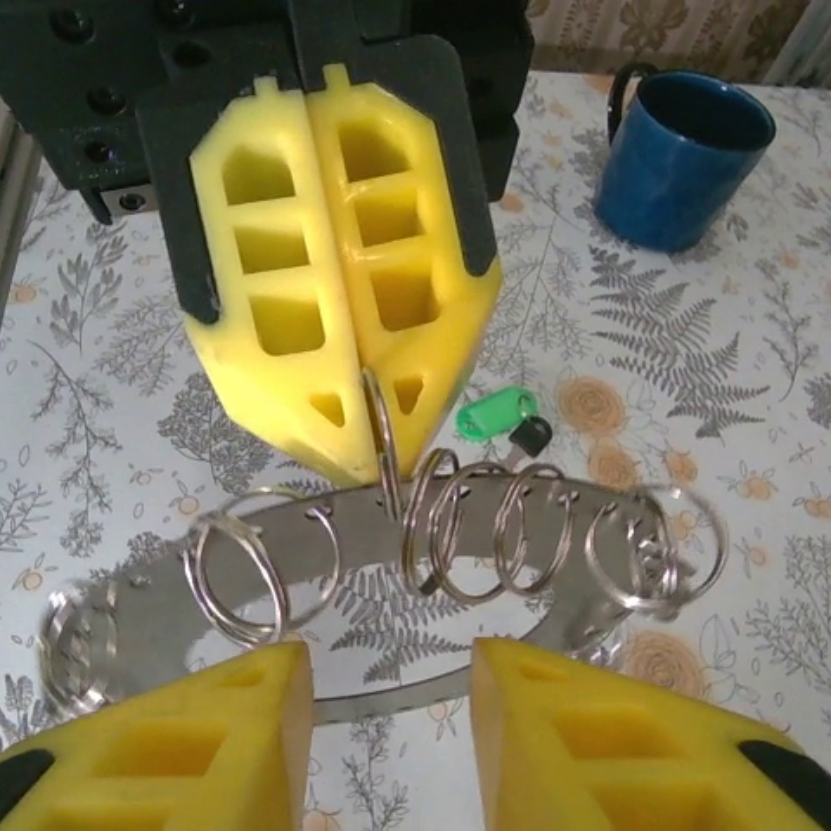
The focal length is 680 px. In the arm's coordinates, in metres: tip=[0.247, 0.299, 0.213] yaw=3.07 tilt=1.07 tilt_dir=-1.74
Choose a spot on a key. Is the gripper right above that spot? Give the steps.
Key: at (530, 437)
Where the gripper would land: (307, 813)
Offset right in the image ≈ 0.110 m
Offset up in the image ≈ 0.173 m
Image right, in the arm's axes = (cos(yaw), sin(yaw)) = (cos(3.07), sin(3.07)) = (-0.997, 0.072)
Image up, in the arm's axes = (-sin(yaw), cos(yaw)) = (-0.072, -0.997)
Move = offset right * image right + offset up * image up = 0.110 * (-0.997, 0.072) + 0.173 * (-0.072, -0.997) = (-0.122, -0.165) m
Goal = tip + move = (0.247, 0.299) + (-0.122, -0.165) = (0.125, 0.134) m
Length of the move = sqrt((-0.122)^2 + (-0.165)^2) = 0.205 m
Lined up (within 0.02 m)? 0.205 >= 0.02, so no
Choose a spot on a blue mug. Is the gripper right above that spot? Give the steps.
Blue mug: at (684, 182)
Where the gripper would land: (307, 813)
Offset right in the image ≈ 0.212 m
Offset up in the image ≈ 0.329 m
Image right, in the arm's axes = (cos(yaw), sin(yaw)) = (cos(3.07), sin(3.07)) = (-0.997, 0.072)
Image up, in the arm's axes = (-sin(yaw), cos(yaw)) = (-0.072, -0.997)
Move = offset right * image right + offset up * image up = 0.212 * (-0.997, 0.072) + 0.329 * (-0.072, -0.997) = (-0.235, -0.313) m
Goal = tip + move = (0.247, 0.299) + (-0.235, -0.313) = (0.012, -0.014) m
Length of the move = sqrt((-0.235)^2 + (-0.313)^2) = 0.391 m
Lined up (within 0.02 m)? 0.391 >= 0.02, so no
